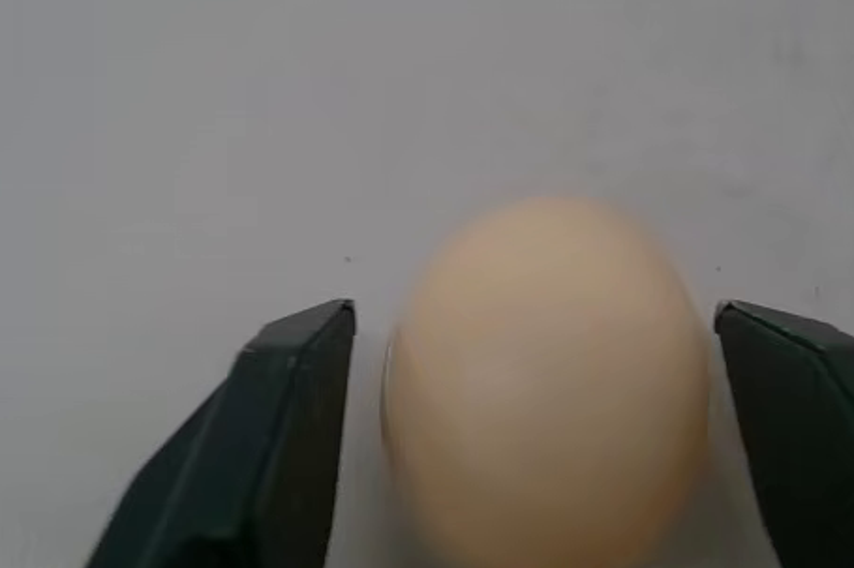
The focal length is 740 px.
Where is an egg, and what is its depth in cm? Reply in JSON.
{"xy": [545, 409], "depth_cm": 7.8}
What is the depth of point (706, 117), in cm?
13.3
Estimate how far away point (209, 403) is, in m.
0.074
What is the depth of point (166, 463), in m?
0.066
